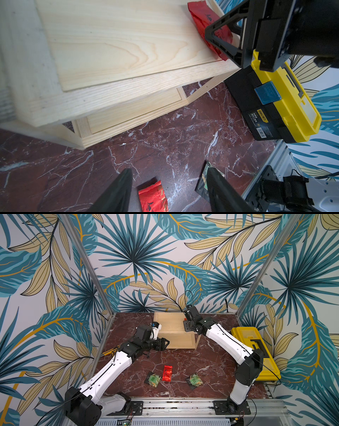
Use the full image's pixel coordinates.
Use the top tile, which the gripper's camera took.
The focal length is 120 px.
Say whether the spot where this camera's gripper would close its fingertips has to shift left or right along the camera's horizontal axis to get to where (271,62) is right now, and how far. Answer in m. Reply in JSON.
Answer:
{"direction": "right", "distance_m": 0.103}

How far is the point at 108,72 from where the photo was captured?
0.112m

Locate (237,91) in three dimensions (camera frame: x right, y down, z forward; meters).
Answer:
(0.297, -0.055, 0.517)

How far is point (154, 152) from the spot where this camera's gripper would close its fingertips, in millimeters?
235

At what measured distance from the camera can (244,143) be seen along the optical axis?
0.482 metres

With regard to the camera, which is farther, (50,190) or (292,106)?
(292,106)

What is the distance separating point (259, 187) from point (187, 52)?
519 millimetres

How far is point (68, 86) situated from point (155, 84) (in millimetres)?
73

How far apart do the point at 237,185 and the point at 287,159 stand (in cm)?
38.8

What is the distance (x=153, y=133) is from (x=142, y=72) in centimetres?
22.9

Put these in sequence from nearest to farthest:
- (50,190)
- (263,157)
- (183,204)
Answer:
(50,190)
(183,204)
(263,157)

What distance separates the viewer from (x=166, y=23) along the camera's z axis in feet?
0.569

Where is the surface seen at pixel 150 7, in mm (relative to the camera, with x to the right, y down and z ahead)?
(-26, -131, 170)

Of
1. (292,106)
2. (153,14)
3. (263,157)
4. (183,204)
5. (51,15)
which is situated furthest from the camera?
(263,157)

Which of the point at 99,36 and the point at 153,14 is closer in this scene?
the point at 99,36

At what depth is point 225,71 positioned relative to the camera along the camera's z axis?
19.6cm

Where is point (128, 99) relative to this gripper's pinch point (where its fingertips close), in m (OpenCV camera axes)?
(-0.038, -0.055, 0.015)

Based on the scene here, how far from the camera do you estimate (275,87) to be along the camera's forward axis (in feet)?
1.318

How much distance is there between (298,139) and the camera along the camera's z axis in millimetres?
388

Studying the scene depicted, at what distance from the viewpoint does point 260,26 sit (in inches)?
4.49

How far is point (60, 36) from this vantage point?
104 mm

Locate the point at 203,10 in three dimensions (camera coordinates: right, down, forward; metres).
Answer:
(0.056, -0.145, 0.191)

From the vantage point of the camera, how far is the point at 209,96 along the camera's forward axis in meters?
0.483

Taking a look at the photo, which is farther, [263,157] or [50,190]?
[263,157]

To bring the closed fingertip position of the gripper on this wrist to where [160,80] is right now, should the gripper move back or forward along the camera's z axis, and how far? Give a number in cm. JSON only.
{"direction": "forward", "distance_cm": 3.8}

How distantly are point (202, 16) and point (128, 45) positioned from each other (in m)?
0.130

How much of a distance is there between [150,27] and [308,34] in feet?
0.537
